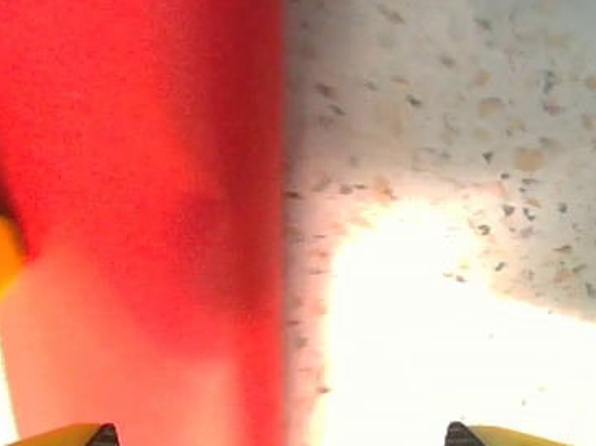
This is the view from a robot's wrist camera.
Seen from the camera, the point at x=147, y=362 lies at a depth of 5.6 inches.
Seen from the camera, the point at x=498, y=297 lies at a depth of 4.4 inches.
Seen from the camera, the point at x=51, y=410 lies at a depth of 6.5 inches.
Seen from the camera, the point at x=359, y=334 lies at a depth of 4.9 inches.
Seen from the camera, the point at x=488, y=38 lies at a depth of 3.8 inches.
